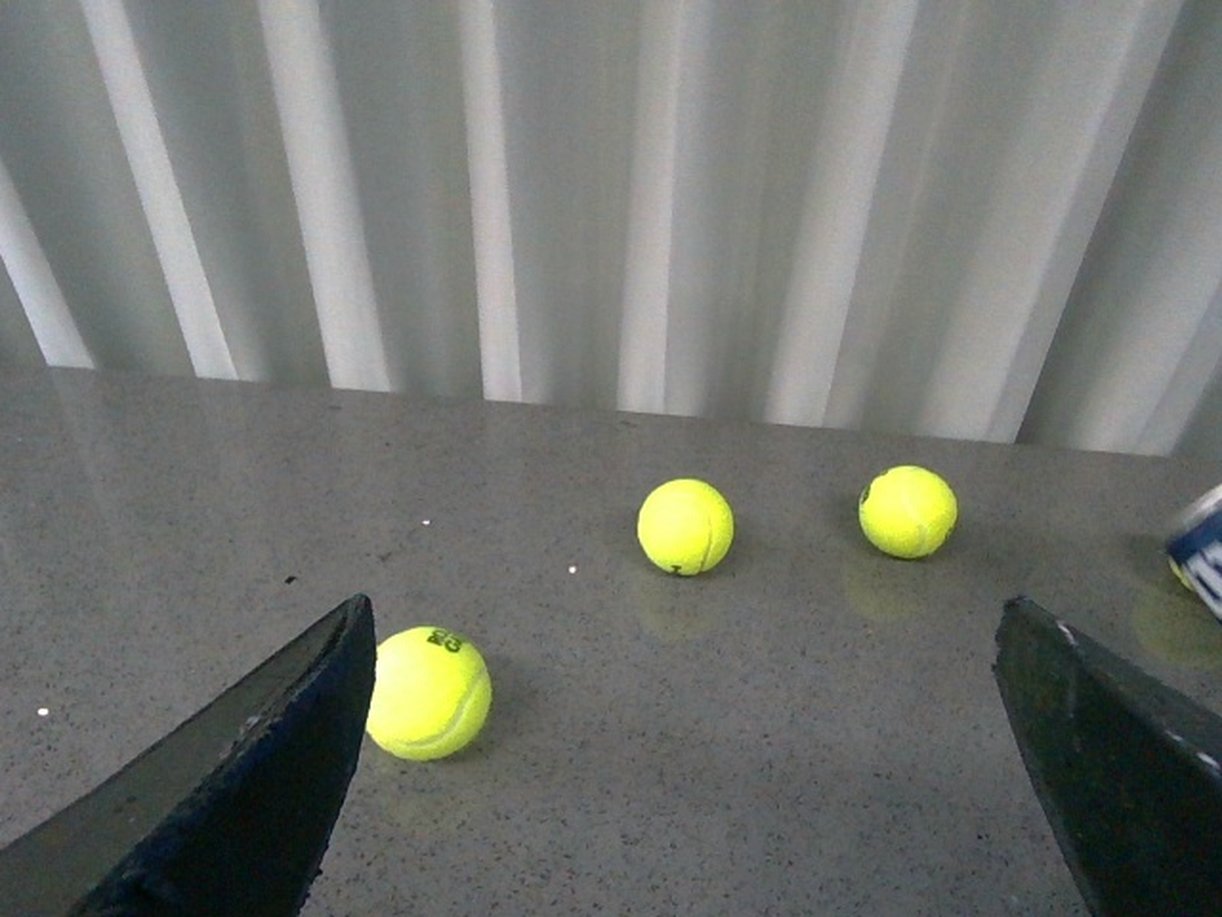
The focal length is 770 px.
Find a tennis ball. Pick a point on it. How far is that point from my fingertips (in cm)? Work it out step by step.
Where the fingertips would meet: at (677, 630), depth ≈ 10.2 cm
Tennis ball: at (430, 702), depth ≈ 37.6 cm
Forward = object depth − fingertip depth = 37.6 − 10.2 = 27.4 cm
Right of the fingertips ≈ -9.8 cm
Down from the fingertips ≈ 9.3 cm
Total distance = √(forward² + right² + down²) = √(27.4² + (-9.8)² + 9.3²) = 30.5 cm
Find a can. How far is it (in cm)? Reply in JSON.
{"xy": [1194, 545], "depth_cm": 54.1}
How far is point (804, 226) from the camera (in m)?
0.660
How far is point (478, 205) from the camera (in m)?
0.659
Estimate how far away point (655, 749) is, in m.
0.416
